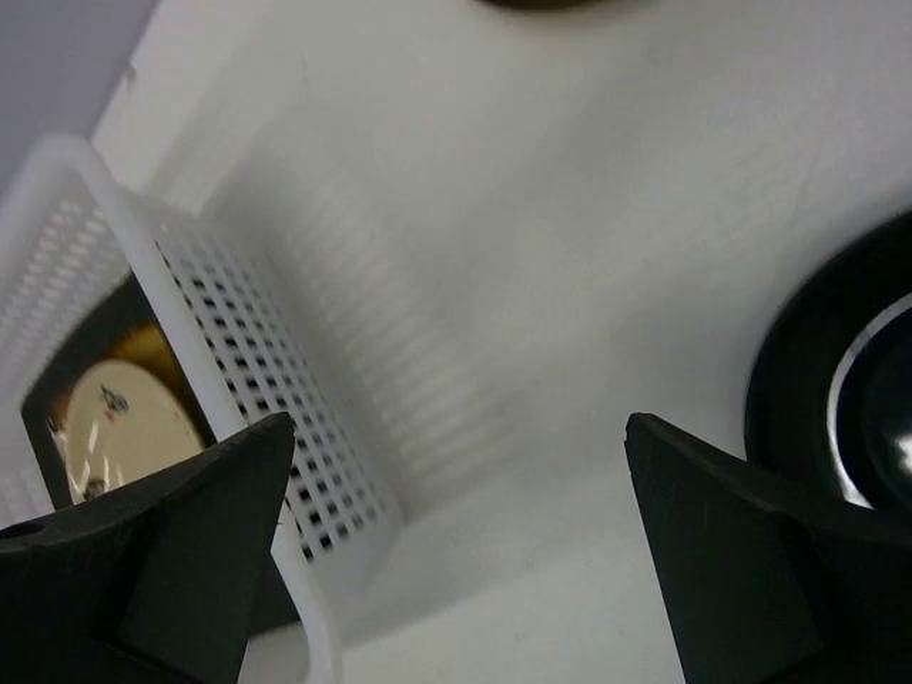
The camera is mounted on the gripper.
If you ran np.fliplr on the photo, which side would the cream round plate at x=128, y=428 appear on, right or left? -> Right
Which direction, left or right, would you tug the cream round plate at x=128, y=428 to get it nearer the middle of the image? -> Right
